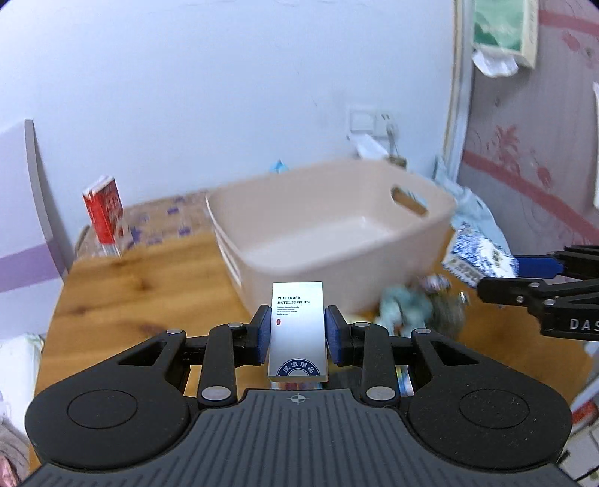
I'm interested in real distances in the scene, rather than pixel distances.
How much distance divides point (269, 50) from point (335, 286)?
1.801 feet

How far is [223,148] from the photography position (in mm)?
611

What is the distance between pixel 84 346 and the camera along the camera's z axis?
0.888ft

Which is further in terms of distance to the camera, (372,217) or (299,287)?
(372,217)

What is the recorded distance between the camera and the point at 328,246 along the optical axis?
1.446 ft

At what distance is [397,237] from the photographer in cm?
25.9

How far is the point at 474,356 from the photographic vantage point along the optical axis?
7.0 cm

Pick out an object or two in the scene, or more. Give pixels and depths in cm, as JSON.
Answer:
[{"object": "wooden table", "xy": [130, 285], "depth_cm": 37.1}, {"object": "green scrunchie", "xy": [406, 307], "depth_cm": 27.6}, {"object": "beige basket", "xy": [330, 240], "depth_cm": 45.3}, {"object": "red carton", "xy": [104, 214], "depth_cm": 37.6}]

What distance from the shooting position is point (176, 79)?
0.482 metres

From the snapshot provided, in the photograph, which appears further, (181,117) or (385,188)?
(181,117)

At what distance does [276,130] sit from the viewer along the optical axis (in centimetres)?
63.1

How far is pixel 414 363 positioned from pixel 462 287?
1.132ft

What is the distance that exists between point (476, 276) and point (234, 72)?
597mm

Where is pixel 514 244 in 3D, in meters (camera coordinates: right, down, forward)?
(0.658, -0.005, 0.664)

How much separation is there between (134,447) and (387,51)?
831 millimetres

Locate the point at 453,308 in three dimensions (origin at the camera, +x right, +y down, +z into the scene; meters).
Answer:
(0.187, 0.075, 0.295)

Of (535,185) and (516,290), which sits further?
(535,185)

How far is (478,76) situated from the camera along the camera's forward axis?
0.612 metres
